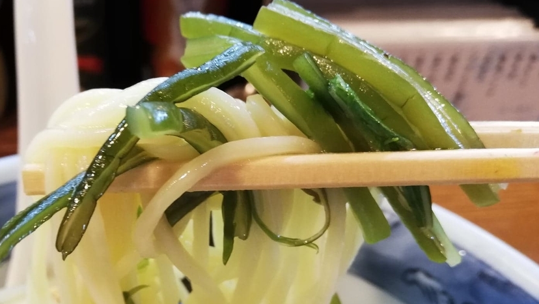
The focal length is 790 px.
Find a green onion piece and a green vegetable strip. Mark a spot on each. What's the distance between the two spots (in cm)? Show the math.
Green onion piece: at (378, 77), depth ≈ 13.6 cm
Green vegetable strip: at (280, 59), depth ≈ 13.8 cm
Gap in the image plane ≈ 1.7 cm
Depth gap = 13.8 − 13.6 = 0.2 cm
Distance = √(gap in the image plane² + depth gap²) = √(1.7² + 0.2²) = 1.7 cm
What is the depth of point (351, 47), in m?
0.138
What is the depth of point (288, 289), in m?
0.153
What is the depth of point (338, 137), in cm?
13.6
